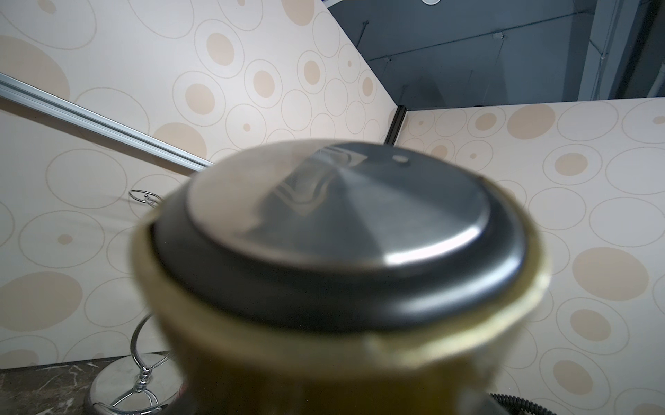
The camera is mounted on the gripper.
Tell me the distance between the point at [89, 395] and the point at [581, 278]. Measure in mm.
978
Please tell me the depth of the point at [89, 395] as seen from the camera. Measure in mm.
381
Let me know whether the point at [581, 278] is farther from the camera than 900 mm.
No
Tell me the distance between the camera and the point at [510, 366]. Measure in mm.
559
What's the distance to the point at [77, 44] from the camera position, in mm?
376
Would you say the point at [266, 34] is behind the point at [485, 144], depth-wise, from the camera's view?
No
